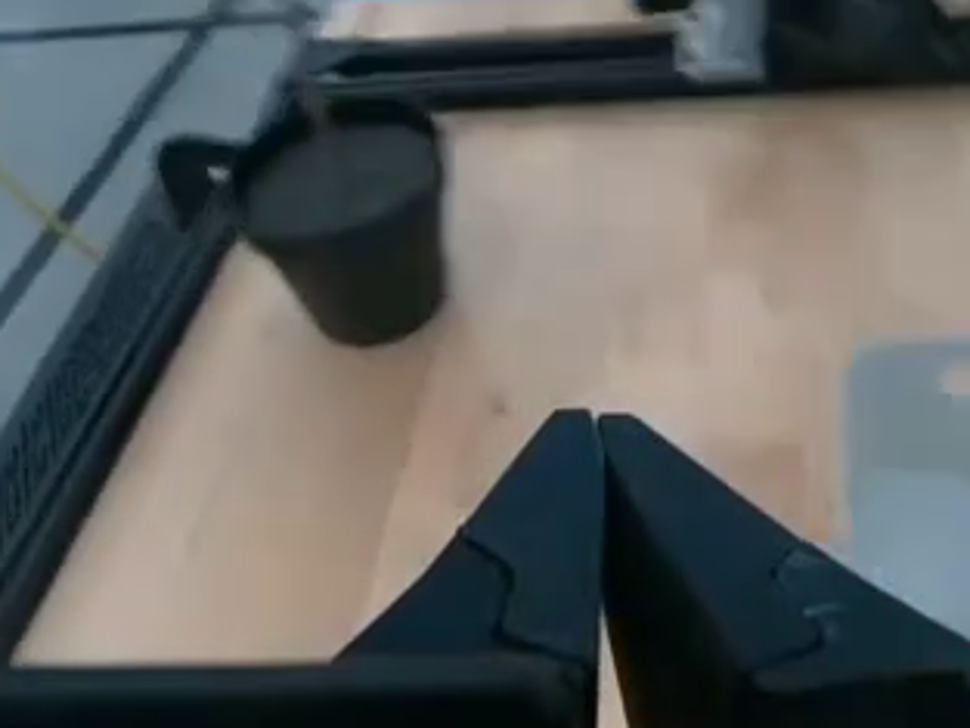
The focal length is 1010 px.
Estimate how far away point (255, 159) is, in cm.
54.2
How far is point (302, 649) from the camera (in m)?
0.43
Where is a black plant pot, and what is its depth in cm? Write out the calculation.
Position in the image: (336, 184)
Opposite edges: (291, 116), (339, 340)
Apparent size = √((339 - 291)² + (340 - 116)²) = 229 px
Actual size ≈ 12.8 cm
Distance from the camera = focal length · actual size / apparent size = 1010 · 12.8 / 229 = 56.5 cm
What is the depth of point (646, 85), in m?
0.68
